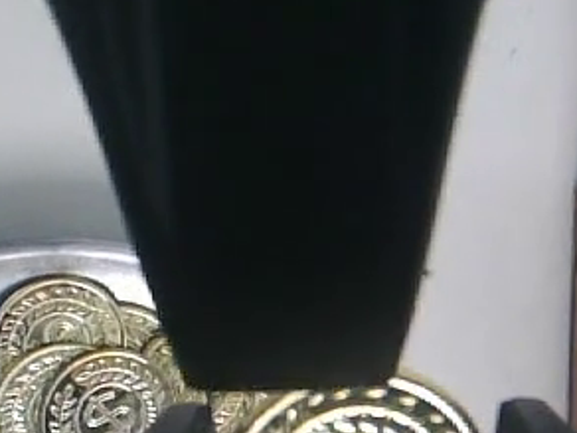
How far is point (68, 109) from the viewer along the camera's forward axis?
26.5 cm

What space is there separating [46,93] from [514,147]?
0.488 feet

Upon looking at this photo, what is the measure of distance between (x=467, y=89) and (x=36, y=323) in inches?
5.98

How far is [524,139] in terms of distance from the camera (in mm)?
318

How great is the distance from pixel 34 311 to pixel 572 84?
191 mm

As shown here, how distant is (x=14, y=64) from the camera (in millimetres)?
261

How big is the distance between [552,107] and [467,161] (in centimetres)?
3.9

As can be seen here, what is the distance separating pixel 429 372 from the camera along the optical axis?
0.973 feet

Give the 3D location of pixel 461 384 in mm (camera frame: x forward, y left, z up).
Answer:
(300, -54, -52)

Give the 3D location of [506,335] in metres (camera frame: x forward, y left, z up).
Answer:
(0.308, -0.070, -0.038)

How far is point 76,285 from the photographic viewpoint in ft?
0.832

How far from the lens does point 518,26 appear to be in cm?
32.2

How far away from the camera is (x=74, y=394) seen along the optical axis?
250 millimetres

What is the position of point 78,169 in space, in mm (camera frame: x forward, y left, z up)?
(264, 56, 13)

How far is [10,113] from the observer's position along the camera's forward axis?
0.259 meters

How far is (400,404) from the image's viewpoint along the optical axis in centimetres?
12.2
